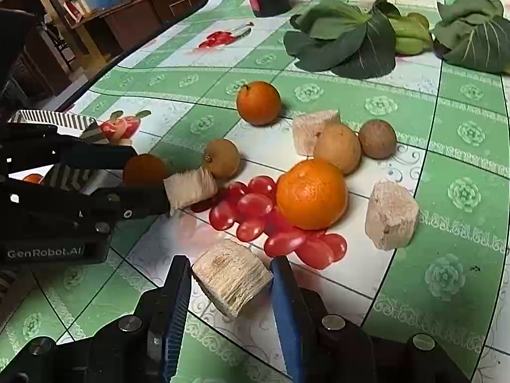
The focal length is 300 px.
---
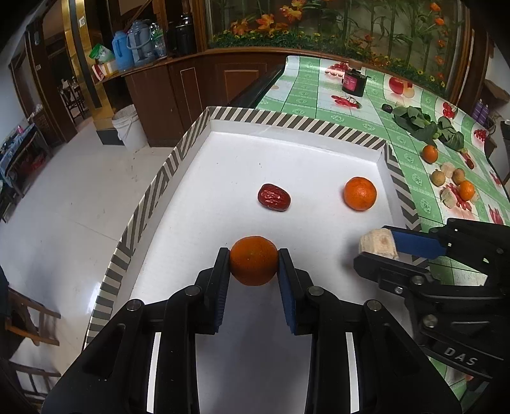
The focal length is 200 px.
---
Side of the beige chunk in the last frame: right.
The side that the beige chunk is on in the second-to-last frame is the right.
